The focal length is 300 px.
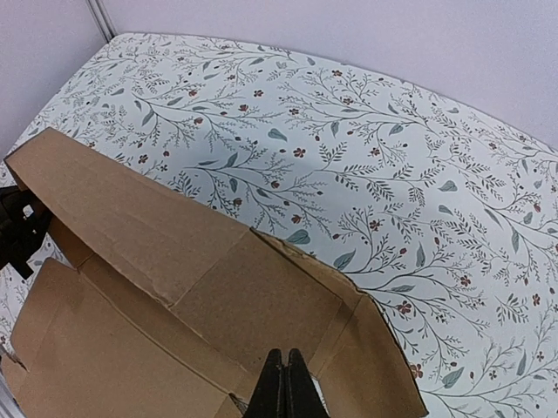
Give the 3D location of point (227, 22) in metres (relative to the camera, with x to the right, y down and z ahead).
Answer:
(-0.107, -0.378, 0.520)

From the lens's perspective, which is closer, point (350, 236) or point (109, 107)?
point (350, 236)

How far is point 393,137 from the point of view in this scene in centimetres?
41.4

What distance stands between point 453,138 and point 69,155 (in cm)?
49.9

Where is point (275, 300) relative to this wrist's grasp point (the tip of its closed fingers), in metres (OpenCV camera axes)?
(-0.003, -0.012, 0.032)

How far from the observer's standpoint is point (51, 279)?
0.318m

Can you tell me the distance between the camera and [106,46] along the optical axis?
1.989 ft

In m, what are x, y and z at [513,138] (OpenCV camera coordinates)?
(0.419, -0.123, 0.410)

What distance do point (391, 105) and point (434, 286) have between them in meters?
0.291

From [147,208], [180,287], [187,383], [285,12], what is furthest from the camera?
[285,12]

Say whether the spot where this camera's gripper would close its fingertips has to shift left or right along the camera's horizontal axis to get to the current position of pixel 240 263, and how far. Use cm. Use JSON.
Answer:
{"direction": "left", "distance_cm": 1.9}

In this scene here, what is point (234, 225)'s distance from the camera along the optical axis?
0.147 m

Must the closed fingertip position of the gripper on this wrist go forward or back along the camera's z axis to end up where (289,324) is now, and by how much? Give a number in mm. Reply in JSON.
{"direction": "forward", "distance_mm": 27}

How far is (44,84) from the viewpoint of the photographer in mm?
534

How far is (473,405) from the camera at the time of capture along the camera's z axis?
241mm

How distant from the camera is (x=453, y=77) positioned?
1.368 feet

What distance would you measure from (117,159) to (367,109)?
406 mm

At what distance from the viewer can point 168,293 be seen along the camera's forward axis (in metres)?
0.115

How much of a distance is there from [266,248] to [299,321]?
38mm

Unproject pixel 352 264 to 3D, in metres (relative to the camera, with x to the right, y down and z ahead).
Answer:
(0.083, 0.066, 0.332)

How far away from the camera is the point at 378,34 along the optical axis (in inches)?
16.60

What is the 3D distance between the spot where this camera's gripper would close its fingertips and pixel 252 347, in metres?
0.022

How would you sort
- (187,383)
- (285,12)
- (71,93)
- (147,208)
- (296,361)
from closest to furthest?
(296,361) → (147,208) → (187,383) → (285,12) → (71,93)

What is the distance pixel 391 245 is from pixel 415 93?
29.0cm

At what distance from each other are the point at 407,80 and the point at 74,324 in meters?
0.643

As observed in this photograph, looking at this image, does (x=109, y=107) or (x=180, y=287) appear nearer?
(x=180, y=287)

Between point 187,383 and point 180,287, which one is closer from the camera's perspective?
point 180,287
